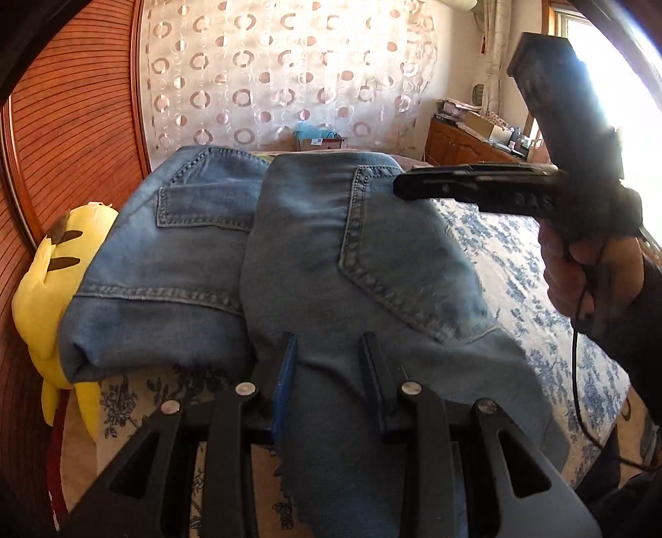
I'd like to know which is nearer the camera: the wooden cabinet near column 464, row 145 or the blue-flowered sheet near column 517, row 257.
the blue-flowered sheet
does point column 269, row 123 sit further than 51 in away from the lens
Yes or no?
yes
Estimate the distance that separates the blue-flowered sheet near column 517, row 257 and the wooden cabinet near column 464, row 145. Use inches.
69.2 in
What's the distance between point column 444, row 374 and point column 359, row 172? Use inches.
5.3 in
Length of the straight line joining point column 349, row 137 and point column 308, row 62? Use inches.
28.0 in
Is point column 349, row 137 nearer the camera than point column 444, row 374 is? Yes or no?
no
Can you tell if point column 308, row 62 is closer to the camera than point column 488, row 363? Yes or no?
no
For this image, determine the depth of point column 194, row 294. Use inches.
5.2 in
